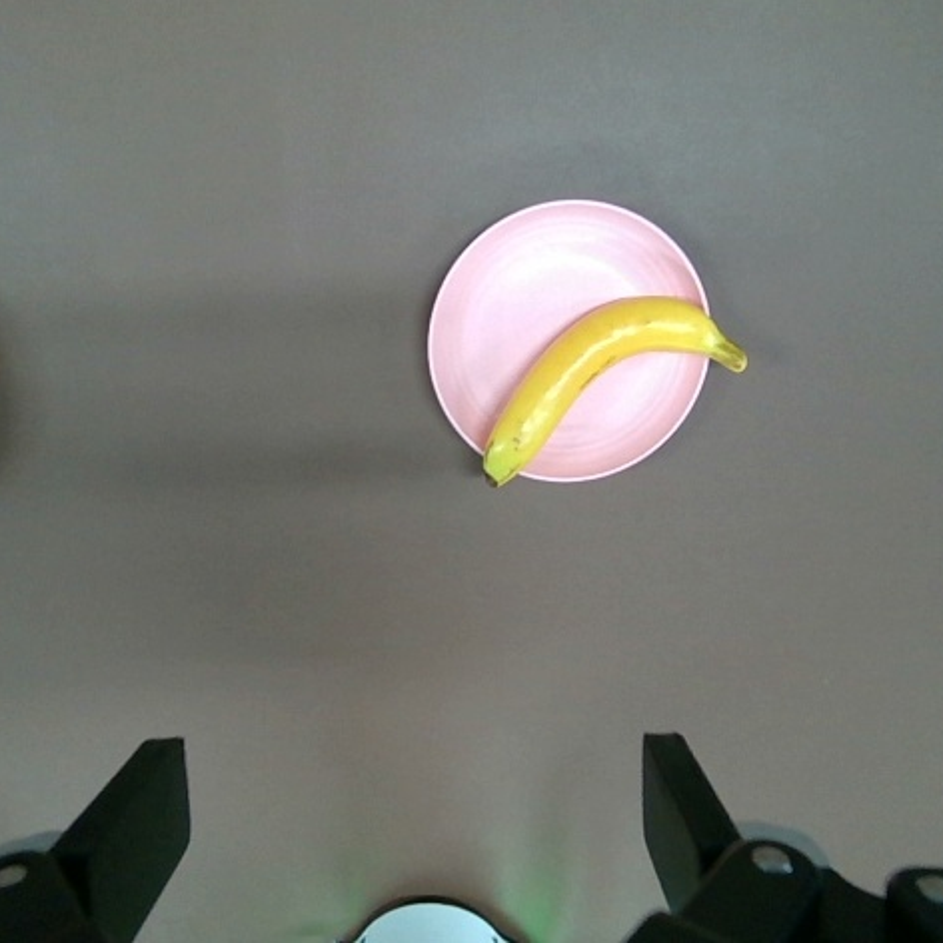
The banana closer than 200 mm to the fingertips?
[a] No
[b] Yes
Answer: a
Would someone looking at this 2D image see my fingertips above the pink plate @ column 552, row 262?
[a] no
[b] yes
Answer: a
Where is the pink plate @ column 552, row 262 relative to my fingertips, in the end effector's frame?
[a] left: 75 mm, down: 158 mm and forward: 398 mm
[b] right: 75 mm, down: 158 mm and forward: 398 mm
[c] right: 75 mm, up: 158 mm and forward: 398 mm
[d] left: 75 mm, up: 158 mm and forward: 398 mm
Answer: c
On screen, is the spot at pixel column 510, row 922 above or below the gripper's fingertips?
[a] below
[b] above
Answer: a
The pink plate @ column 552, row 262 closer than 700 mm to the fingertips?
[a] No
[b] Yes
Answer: b
